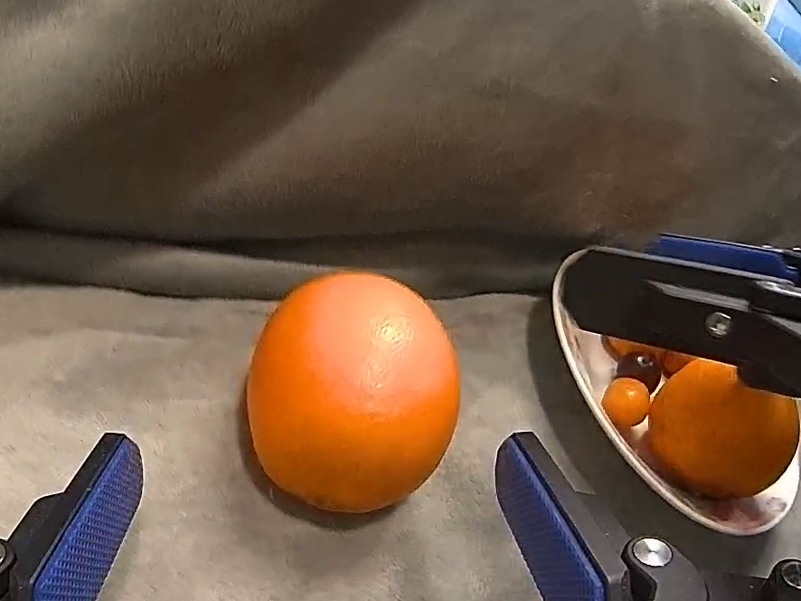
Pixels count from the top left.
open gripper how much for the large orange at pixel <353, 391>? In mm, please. 60 mm
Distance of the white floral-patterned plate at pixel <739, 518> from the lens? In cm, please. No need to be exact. 17 cm
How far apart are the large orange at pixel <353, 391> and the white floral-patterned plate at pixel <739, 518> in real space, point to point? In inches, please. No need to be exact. 7 in
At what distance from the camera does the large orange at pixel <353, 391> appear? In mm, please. 139 mm
